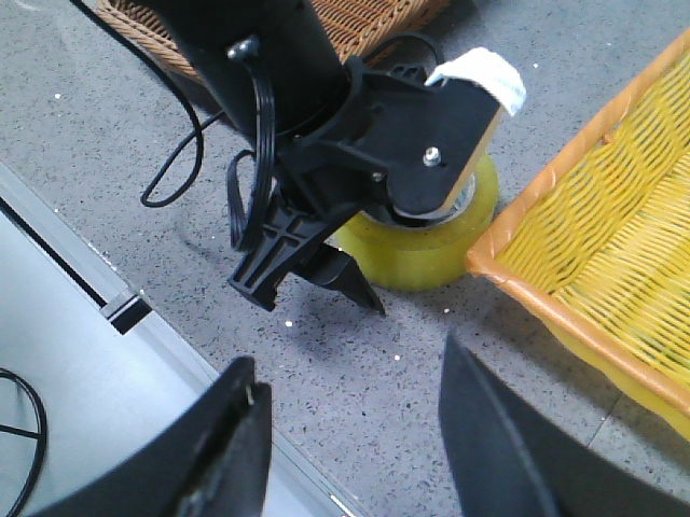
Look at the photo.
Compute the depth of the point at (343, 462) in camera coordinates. Somewhere near 29.2 centimetres.
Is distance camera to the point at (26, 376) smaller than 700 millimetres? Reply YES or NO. NO
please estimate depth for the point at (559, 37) I'd say 49.3 centimetres.
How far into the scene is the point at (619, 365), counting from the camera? 22.8 centimetres from the camera.
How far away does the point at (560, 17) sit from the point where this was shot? It's roughly 51.0 centimetres from the lens.
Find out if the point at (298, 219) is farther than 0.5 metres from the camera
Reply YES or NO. NO
